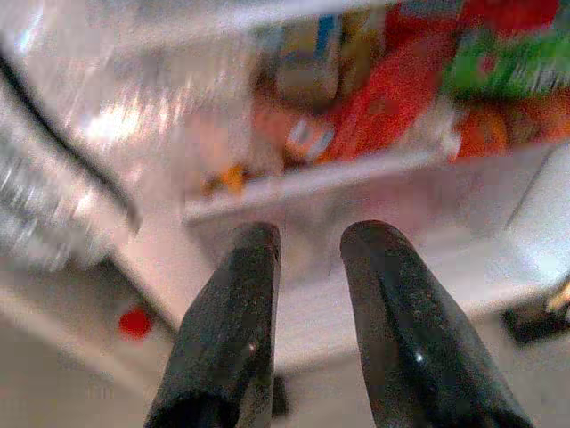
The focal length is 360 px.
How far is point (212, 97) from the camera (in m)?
0.221
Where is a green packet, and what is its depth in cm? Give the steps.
Pixel: (523, 66)
Edge pixels: (506, 39), (506, 97)
Size in the image = 97 - 39 = 58 px
True size ~ 6.6 cm
Depth = focal length * true size / size in the image = 360 * 6.6 / 58 = 41.0 cm
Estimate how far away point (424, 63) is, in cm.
40.1
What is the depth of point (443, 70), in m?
0.396
